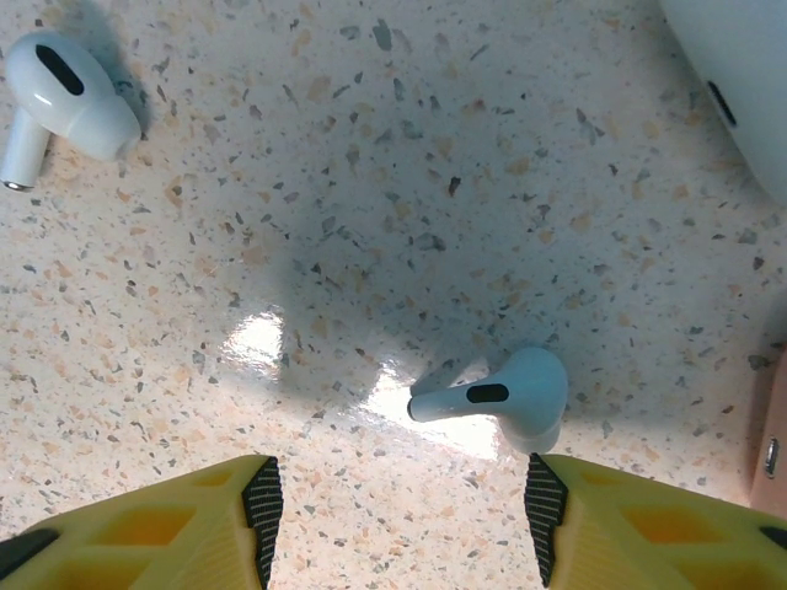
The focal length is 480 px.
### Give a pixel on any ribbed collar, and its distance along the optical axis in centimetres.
I can't spot any ribbed collar.

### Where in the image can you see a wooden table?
I'd need a view that shows the wooden table, and this one doesn't.

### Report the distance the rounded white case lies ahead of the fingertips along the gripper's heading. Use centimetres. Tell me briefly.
0.8 centimetres along the approach axis.

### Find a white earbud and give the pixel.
<498, 397>

